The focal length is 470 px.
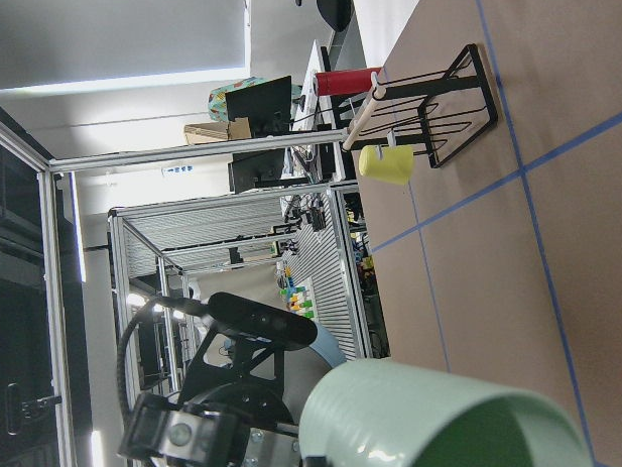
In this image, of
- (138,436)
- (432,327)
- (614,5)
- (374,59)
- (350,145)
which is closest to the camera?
(138,436)

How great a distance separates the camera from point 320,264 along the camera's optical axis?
254.9cm

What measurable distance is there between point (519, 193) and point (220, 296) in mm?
518

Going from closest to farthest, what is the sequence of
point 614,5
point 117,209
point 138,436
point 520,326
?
point 138,436 → point 614,5 → point 520,326 → point 117,209

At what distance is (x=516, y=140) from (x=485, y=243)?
194 millimetres

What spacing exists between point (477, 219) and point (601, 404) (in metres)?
0.335

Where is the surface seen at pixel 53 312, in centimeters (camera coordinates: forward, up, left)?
(126.9, -21.6, 70.5)

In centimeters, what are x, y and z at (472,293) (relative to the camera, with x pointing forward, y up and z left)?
(85.9, -10.9, -29.7)

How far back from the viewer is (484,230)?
0.788m

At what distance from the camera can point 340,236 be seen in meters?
2.094

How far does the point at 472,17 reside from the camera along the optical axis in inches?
28.64

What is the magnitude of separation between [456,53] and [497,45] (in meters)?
0.122

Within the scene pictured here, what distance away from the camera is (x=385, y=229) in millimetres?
1285

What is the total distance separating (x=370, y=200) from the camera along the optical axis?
54.29 inches

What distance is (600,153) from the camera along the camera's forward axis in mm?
524

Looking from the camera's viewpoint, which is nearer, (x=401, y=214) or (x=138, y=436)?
(x=138, y=436)

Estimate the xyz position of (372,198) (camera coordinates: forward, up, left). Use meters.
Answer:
(1.365, 0.104, -0.180)

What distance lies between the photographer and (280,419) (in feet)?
0.978

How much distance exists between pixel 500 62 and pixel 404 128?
14.67 inches

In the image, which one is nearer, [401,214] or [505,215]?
[505,215]

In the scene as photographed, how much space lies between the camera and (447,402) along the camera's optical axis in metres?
0.144

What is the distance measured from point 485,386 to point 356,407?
5.5 centimetres

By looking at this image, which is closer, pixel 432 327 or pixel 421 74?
pixel 421 74
